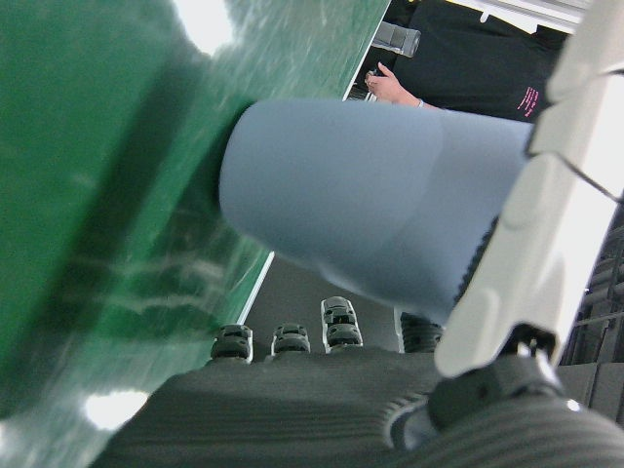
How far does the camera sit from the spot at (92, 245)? About 10.1 cm.
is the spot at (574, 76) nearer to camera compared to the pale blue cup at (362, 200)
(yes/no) Yes.
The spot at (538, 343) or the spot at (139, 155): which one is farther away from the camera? The spot at (139, 155) is the more distant one.
